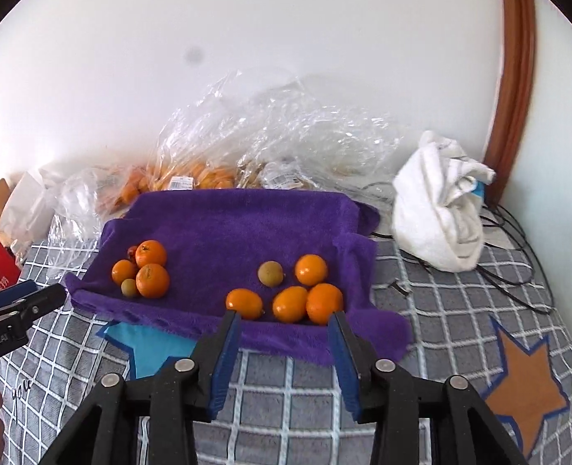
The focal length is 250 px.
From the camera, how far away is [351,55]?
355mm

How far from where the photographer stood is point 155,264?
0.27 metres

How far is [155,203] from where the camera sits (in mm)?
373

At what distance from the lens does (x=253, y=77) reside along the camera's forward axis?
1.280 feet

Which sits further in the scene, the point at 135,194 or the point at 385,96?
the point at 135,194

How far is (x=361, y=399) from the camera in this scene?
0.204ft

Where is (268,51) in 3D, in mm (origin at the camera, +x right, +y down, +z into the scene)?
(-29, -315, 358)

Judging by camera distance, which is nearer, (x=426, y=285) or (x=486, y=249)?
(x=426, y=285)

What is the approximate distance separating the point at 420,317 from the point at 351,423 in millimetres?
131

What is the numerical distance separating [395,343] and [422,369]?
0.147 ft

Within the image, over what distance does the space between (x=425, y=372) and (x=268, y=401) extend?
147mm

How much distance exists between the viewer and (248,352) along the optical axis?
22.4 cm

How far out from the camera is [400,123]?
42.7 centimetres

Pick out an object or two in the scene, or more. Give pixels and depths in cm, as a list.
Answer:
- white cloth [441, 211]: 26.0 cm

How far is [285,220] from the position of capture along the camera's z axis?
0.36m

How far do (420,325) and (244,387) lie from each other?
0.603 feet

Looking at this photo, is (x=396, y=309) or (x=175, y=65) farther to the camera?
(x=175, y=65)

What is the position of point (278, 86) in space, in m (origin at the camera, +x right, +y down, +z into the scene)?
(-0.013, -0.258, 0.396)
